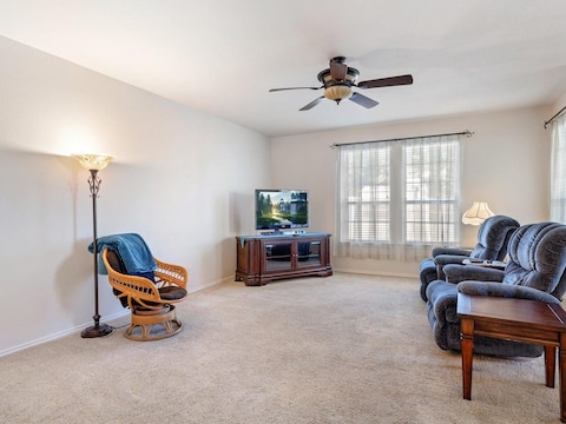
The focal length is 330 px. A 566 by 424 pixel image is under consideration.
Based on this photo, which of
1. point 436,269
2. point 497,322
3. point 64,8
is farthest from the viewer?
point 436,269

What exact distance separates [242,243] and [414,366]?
3.23m

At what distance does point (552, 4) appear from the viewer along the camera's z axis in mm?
2293

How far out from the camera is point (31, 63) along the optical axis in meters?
2.83

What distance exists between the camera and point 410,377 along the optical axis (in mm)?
2277

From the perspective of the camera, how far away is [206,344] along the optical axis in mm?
2823

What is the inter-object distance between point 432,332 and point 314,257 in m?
2.74

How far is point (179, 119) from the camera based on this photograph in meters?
4.41

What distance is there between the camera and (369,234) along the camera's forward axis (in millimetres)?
5742

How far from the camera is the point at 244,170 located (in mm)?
5779

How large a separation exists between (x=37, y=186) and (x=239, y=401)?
2.51m

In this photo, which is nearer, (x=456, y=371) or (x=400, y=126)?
(x=456, y=371)

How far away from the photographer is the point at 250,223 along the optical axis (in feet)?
19.4

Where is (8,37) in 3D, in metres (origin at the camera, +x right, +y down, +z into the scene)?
(-2.22, -1.42, 2.64)

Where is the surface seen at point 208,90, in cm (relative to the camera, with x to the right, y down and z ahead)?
(-89, -145, 389)

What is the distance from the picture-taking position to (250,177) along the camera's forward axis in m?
5.94

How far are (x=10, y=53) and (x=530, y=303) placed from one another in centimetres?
431

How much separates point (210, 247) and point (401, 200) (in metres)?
3.18

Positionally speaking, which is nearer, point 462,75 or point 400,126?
point 462,75

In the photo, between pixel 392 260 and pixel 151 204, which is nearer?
pixel 151 204

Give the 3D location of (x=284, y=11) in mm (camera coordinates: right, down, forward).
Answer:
(11, -1420, 2328)

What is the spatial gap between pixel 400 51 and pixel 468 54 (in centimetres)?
66

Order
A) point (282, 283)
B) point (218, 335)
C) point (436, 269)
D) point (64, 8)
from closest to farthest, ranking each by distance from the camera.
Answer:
point (64, 8), point (218, 335), point (436, 269), point (282, 283)
